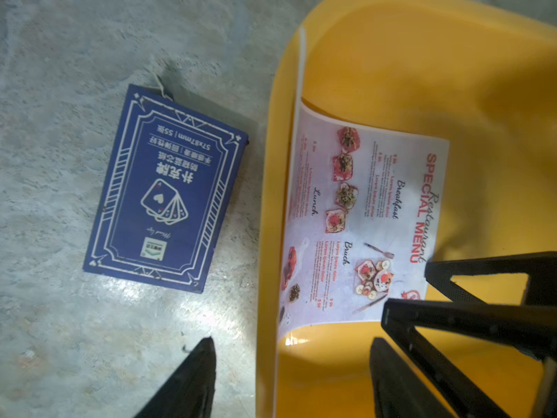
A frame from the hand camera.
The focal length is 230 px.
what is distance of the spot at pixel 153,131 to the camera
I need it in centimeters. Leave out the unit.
12.4
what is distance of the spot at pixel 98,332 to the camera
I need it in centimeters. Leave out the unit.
14.9
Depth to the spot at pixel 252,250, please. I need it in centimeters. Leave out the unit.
16.1
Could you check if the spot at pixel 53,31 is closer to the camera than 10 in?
yes
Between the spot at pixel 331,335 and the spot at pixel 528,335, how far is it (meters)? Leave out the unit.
0.124
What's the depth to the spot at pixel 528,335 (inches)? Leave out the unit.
3.1
